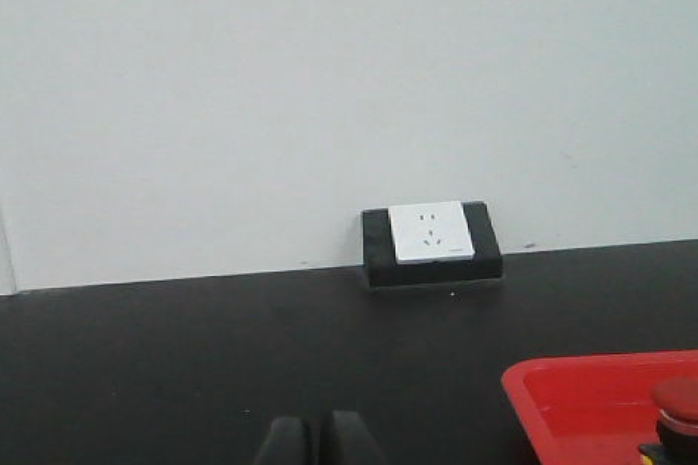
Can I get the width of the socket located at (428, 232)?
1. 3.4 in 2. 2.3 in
1.

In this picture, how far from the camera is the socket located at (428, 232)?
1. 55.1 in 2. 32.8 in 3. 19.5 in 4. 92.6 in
2.

